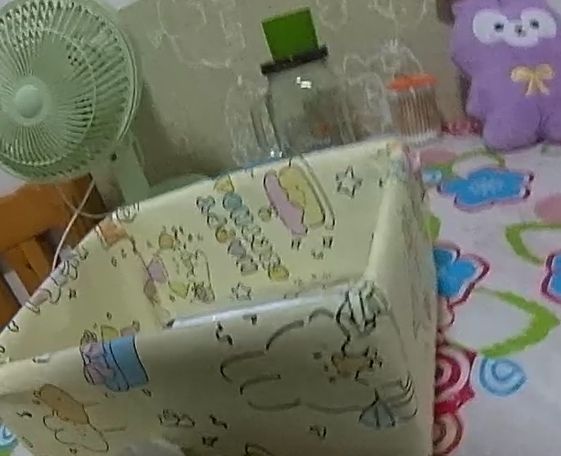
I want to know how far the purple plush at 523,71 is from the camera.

Measured from the camera, the purple plush at 523,71 is 456 millimeters away.

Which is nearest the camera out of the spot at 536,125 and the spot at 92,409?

Of the two, the spot at 536,125 and the spot at 92,409, the one nearest the camera is the spot at 92,409.

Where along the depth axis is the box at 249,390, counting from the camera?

The distance from the camera to the box at 249,390 is 160 millimeters.

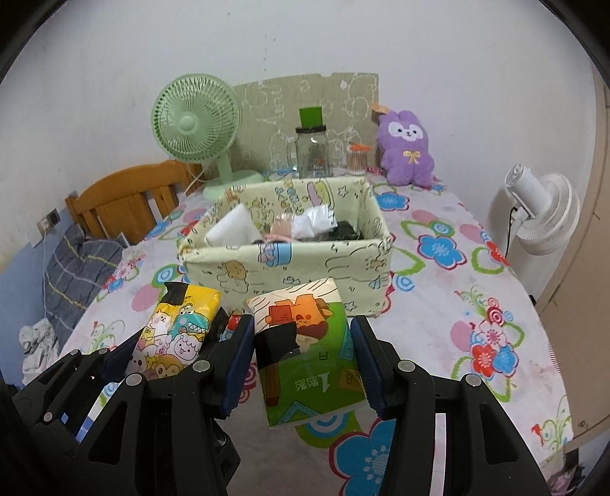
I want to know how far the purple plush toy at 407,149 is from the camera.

Measured from the camera, the purple plush toy at 407,149 is 467 millimeters away.

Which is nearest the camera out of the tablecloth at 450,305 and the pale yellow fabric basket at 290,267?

Of the two, the tablecloth at 450,305 and the pale yellow fabric basket at 290,267, the one nearest the camera is the pale yellow fabric basket.

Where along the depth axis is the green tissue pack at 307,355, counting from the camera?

The distance from the camera to the green tissue pack at 307,355 is 99 millimeters.

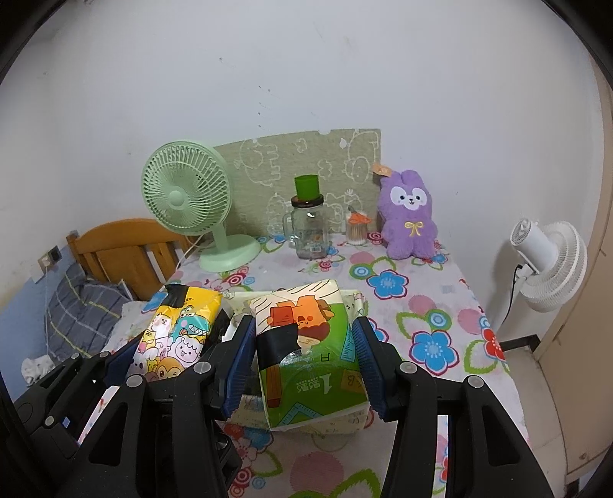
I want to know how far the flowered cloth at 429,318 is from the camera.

Measured from the camera, the flowered cloth at 429,318 is 348 millimeters away.

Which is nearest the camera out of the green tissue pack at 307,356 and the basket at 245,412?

Of the two, the green tissue pack at 307,356 and the basket at 245,412, the one nearest the camera is the green tissue pack.

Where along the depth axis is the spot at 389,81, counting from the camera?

The distance from the camera to the spot at 389,81 is 418 millimeters.

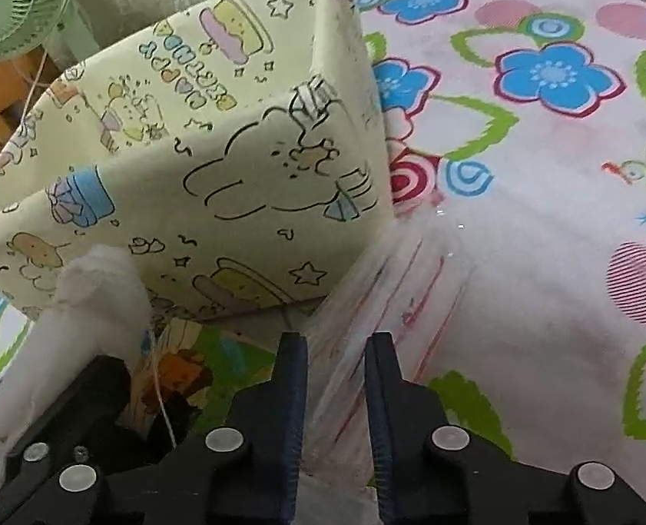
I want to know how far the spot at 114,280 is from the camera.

Measured from the camera, the spot at 114,280 is 141 millimeters away.

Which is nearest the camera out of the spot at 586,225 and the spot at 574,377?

Of the two, the spot at 586,225 and the spot at 574,377, the one nearest the camera is the spot at 574,377.

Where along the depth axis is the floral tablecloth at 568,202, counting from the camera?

The distance from the camera to the floral tablecloth at 568,202 is 189 millimeters.

